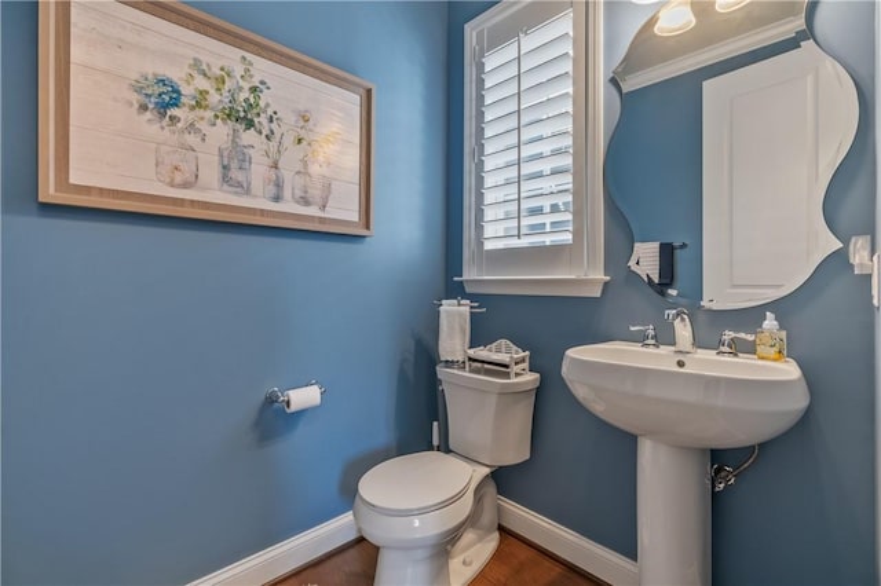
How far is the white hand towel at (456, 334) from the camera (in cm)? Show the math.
Endpoints: (454, 300), (454, 362)
Actual size ≈ 25.4 cm
Size in pixels = 362 − 300 = 62 px
Focal length ≈ 410 px
Distance from the camera = focal length × actual size / size in pixels = 410 × 25.4 / 62 = 168.0 cm
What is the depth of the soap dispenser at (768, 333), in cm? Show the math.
Endpoints: (770, 311), (770, 360)
Actual size ≈ 12.7 cm
Size in pixels = 360 − 311 = 49 px
Distance from the camera = focal length × actual size / size in pixels = 410 × 12.7 / 49 = 106.3 cm
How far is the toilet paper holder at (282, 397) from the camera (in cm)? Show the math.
Endpoints: (265, 395), (325, 389)
Actual size ≈ 21.2 cm
Size in pixels = √((325 − 265)² + (395 − 389)²) = 60 px
Distance from the camera = focal length × actual size / size in pixels = 410 × 21.2 / 60 = 144.9 cm
